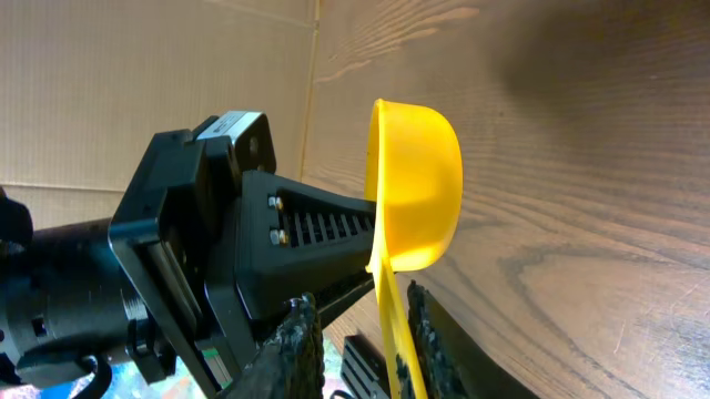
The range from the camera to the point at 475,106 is 31.9 centimetres.
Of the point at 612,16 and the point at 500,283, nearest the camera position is the point at 612,16.
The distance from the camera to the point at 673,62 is 18.6 centimetres.
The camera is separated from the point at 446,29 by 36.5 centimetres.
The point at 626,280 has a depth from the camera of 19.9 centimetres.
